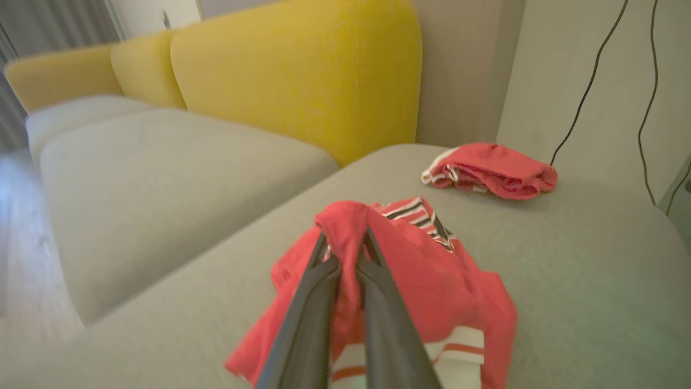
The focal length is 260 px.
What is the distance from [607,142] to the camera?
0.749 m

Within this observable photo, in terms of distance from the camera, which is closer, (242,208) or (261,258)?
(261,258)

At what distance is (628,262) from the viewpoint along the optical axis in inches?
10.55

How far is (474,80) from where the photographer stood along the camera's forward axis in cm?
70.6

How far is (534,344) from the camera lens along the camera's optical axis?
0.657ft

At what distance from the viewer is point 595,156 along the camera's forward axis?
786mm

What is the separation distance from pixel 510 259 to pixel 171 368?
1.072 feet

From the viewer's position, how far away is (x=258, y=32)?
741 millimetres

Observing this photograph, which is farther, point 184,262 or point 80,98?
point 80,98

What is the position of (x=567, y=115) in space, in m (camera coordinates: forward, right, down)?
(0.787, 0.682, -0.280)

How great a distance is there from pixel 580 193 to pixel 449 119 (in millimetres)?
485

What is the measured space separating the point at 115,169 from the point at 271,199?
0.397m

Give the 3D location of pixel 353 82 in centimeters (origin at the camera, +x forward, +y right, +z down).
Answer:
(60.4, 1.8, -28.4)

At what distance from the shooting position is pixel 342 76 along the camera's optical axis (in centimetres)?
60.4

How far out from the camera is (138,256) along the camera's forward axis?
390 mm

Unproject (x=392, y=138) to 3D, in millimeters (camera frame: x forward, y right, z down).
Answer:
(758, 135, -195)

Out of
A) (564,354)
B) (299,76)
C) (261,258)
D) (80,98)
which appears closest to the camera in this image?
(564,354)

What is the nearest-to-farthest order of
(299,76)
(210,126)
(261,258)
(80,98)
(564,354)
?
(564,354)
(261,258)
(299,76)
(210,126)
(80,98)

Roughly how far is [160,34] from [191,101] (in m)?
0.414

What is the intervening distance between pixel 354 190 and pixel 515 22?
748 mm

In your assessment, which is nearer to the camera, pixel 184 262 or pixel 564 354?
pixel 564 354

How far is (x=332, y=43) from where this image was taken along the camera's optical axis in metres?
0.587

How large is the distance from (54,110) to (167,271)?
1948 mm
